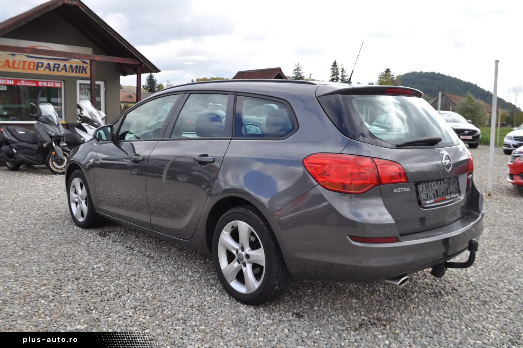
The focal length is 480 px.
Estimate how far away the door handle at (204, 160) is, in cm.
337.3
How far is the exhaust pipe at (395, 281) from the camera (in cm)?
285.0
